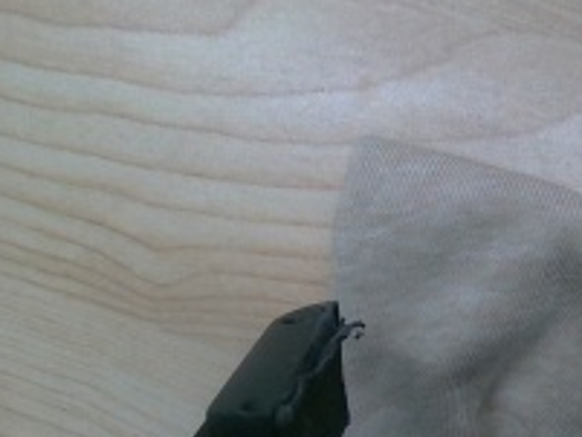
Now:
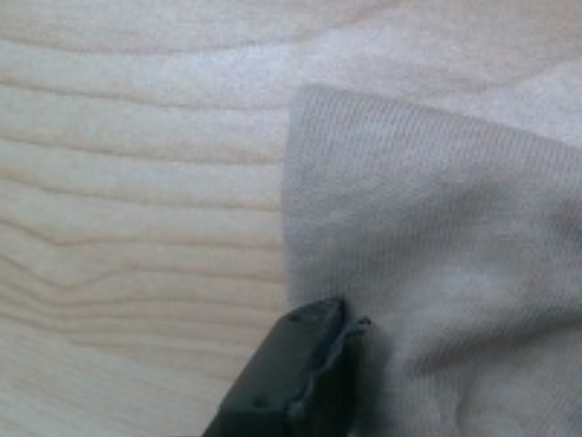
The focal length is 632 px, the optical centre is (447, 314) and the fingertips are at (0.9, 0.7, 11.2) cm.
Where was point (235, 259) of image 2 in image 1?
[301, 267]
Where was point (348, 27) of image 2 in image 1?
[402, 80]
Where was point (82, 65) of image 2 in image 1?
[183, 103]
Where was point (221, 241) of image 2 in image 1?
[290, 252]
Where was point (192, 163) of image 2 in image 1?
[269, 187]
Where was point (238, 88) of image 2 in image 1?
[310, 127]
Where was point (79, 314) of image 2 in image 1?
[170, 307]
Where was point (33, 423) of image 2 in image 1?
[128, 397]
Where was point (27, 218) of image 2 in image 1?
[132, 227]
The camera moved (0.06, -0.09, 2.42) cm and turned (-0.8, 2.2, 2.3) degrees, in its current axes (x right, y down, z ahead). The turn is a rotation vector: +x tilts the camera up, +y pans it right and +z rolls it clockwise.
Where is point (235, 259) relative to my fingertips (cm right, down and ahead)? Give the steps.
In image 1: (301, 267)
Lens distortion: small
Corrected for the turn = (301, 267) rotated by (0.8, -2.2, -2.3) degrees = (273, 264)
Parallax in x = 273 − 235 = 38 px
Pixels from centre = 273 − 447 = -174 px
Depth = (focal length × move right − pixels from centre × move ahead) / parallax = (632 × 0.06 − (-174) × 2.42) / 38 = (37.92 − (-421.08)) / 38 = 459 / 38 = 12.1 cm
Right of the camera = (x − centre x) × depth / focal length = (235 − 447) × 12.1 / 632 = -4.1 cm
Down from the camera = (y − centre y) × depth / focal length = (259 − 314) × 12.1 / 632 = -1.1 cm
From the fingertips = (right, down, depth) − fingertips = (-4.1, -1.1, 12.1) − (0.9, 0.7, 11.2) = (-5.0, -1.8, 0.9) cm
Is that point where the fingertips would close? maybe
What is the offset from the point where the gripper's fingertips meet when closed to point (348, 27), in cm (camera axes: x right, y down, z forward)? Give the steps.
In image 1: (402, 80)
Lens distortion: small
Corrected for the turn = (402, 80) rotated by (0.8, -2.2, -2.3) degrees = (368, 72)
Parallax in y = 72 − 27 = 45 px
Pixels from centre = 72 − 314 = -242 px
Depth = (focal length × move down − pixels from centre × move ahead) / parallax = (632 × (-0.09) − (-242) × 2.42) / 45 = (-56.88 − (-585.64)) / 45 = 528.76 / 45 = 11.8 cm
Right of the camera = (x − centre x) × depth / focal length = (348 − 447) × 11.8 / 632 = -1.8 cm
Down from the camera = (y − centre y) × depth / focal length = (27 − 314) × 11.8 / 632 = -5.4 cm
From the fingertips = (right, down, depth) − fingertips = (-1.8, -5.4, 11.8) − (0.9, 0.7, 11.2) = (-2.7, -6.1, 0.6) cm
Is that point where the fingertips would close? no
